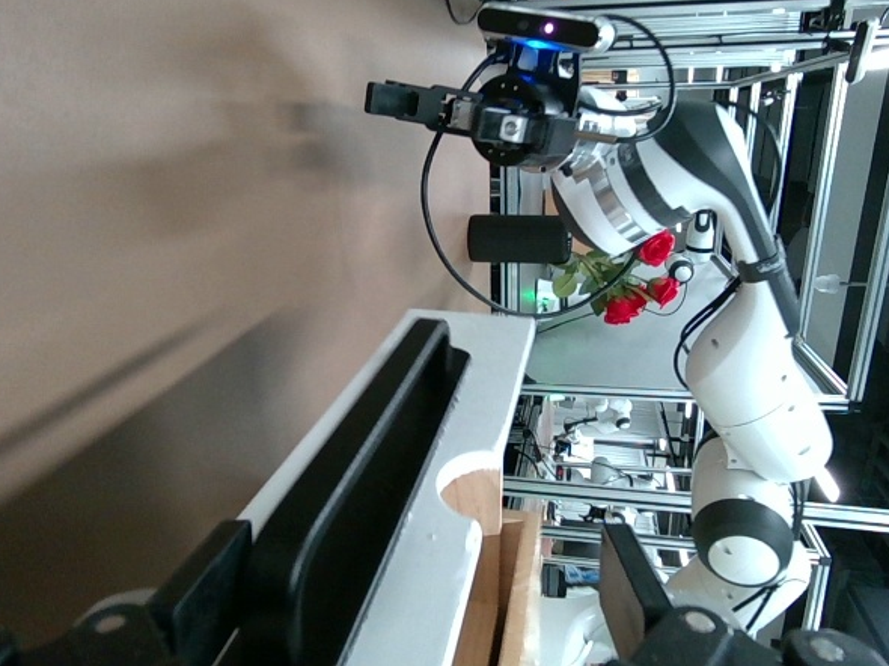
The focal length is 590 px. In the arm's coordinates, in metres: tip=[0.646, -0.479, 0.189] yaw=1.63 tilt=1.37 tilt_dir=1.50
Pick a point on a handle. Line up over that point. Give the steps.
Handle: pixel (363, 504)
Where the gripper would land: (375, 527)
Offset right in the image: about 0.005 m, after correcting for the viewing angle (in raw pixels, the point is left of the landing spot)
Offset up in the image: about 0.004 m
Image right, in the arm's axes = (cos(yaw), sin(yaw)) = (cos(1.63), sin(1.63)) = (-0.059, 0.998)
Image up, in the arm's axes = (-sin(yaw), cos(yaw)) = (-0.998, -0.059)
Move = offset right * image right + offset up * image up = 0.005 * (-0.059, 0.998) + 0.004 * (-0.998, -0.059) = (-0.004, 0.005) m
Target = tip + move = (0.646, -0.479) + (-0.004, 0.005) = (0.642, -0.474) m
Distance to move = sqrt((-0.004)^2 + 0.005^2) = 0.006 m
Lined up already (within 0.02 m)? 0.006 < 0.02, so yes
